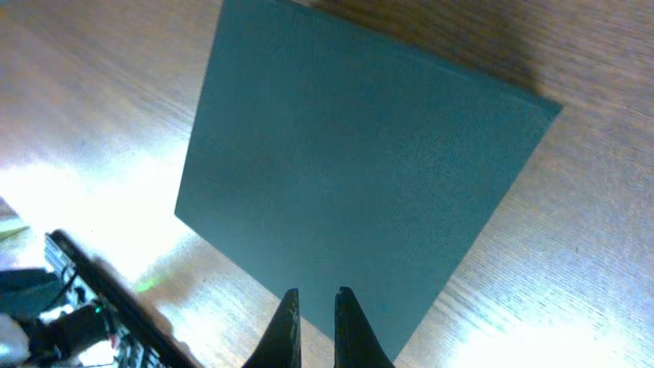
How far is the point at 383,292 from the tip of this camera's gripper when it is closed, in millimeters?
108

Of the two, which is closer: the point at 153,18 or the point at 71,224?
the point at 153,18

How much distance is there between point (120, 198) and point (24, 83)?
11.56 inches

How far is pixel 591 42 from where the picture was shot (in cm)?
19.3

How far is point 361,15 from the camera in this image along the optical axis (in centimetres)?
25.6

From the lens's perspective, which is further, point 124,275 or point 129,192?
point 124,275

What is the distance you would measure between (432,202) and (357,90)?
72 millimetres

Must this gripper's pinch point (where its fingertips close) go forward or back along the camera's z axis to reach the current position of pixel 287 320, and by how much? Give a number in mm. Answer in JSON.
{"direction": "back", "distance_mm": 22}

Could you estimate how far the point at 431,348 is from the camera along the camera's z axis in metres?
0.282

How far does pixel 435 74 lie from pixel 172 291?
1.466 feet

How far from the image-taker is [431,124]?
16.3 cm

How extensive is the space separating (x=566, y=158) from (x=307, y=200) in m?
0.168

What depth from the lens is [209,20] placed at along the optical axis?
1.088 feet

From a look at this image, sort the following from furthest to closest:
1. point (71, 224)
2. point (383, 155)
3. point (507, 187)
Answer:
1. point (71, 224)
2. point (383, 155)
3. point (507, 187)

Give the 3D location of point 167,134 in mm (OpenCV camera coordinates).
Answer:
(-189, -58, 397)

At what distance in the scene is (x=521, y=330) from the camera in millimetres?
243

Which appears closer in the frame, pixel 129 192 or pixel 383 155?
pixel 383 155

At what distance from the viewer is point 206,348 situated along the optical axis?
1.453ft

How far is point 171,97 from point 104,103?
0.141m

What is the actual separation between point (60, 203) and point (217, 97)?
1.715 ft

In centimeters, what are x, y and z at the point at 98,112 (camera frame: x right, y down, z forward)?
(-31.6, -9.8, 46.1)

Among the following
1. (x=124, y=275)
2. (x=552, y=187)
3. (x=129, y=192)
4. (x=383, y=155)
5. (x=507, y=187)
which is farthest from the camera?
(x=124, y=275)

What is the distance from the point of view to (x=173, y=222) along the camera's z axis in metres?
0.425

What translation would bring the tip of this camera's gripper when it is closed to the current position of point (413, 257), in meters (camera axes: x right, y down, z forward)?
(0.049, 0.006, 0.085)

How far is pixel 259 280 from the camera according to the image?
241 millimetres

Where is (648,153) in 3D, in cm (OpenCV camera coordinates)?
(18.8, -1.7, 19.1)

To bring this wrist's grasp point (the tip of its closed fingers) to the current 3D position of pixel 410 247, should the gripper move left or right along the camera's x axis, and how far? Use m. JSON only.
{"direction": "right", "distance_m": 0.047}
